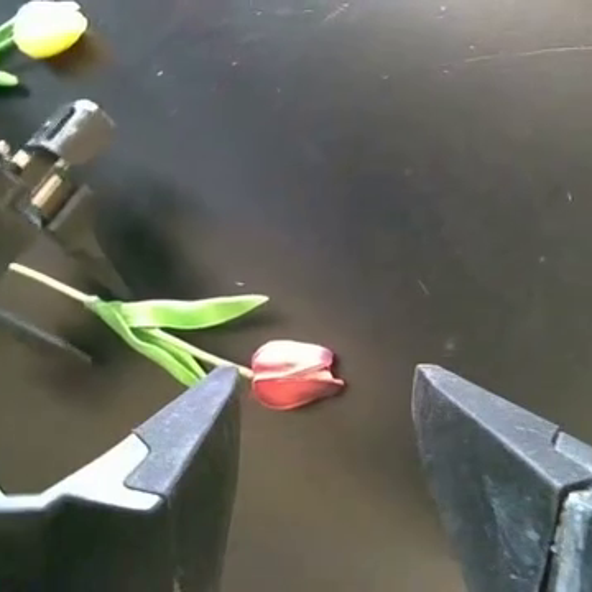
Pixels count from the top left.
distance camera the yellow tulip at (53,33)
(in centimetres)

37.0 cm

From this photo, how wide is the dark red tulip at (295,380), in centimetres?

4.5 cm

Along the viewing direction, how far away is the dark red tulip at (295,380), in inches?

10.6 in

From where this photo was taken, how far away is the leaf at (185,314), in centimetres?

30.0 cm

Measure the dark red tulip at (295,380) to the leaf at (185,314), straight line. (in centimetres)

7.6 cm

